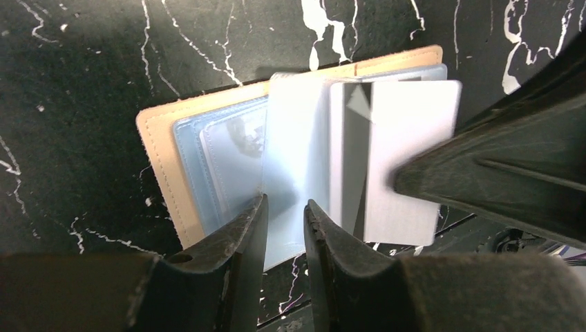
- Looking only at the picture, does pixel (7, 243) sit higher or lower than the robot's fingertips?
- In the picture, pixel (7, 243) appears lower than the robot's fingertips.
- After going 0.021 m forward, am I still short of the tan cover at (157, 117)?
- No.
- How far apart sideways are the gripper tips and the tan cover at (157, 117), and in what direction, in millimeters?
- It comes to 50 mm left.
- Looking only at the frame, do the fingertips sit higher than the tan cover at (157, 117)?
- No.
